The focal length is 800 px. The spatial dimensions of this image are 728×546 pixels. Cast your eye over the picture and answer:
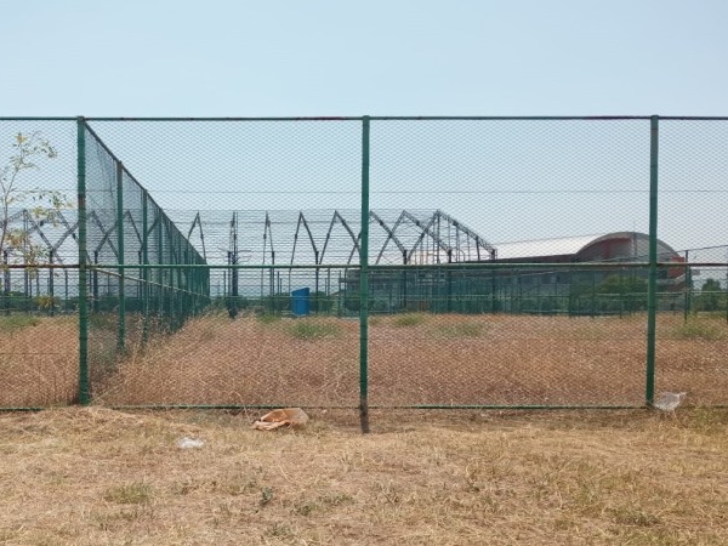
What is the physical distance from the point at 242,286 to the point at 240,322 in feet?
2.68

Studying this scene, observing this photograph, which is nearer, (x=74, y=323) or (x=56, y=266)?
(x=56, y=266)

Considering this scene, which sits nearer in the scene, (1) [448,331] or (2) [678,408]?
(2) [678,408]

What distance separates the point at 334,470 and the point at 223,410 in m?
2.33

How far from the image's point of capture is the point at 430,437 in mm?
6857

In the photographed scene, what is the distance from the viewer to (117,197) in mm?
9325

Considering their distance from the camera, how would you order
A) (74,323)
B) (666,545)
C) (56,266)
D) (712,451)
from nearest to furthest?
(666,545), (712,451), (56,266), (74,323)

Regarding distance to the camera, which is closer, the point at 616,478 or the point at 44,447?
the point at 616,478

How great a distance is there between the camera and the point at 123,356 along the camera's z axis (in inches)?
344

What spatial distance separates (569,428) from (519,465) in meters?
1.78

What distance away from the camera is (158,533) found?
4.30 metres

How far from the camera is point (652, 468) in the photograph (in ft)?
19.0

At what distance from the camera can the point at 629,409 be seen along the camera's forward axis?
7841 mm

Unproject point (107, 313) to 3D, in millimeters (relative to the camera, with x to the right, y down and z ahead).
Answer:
(-2783, 441, 8670)

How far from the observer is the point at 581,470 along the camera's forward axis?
18.6ft

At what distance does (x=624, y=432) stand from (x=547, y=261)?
2.39 m

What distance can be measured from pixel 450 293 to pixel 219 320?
3.12m

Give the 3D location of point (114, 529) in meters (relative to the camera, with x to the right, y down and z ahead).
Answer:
(-1.36, 1.40, 4.35)

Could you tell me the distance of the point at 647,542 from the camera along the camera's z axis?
418 centimetres

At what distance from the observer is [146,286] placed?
11.2m

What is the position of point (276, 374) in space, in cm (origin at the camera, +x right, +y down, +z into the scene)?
(-101, 116, 919)

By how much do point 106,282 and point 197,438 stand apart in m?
2.68

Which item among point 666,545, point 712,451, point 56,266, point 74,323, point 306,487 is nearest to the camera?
point 666,545
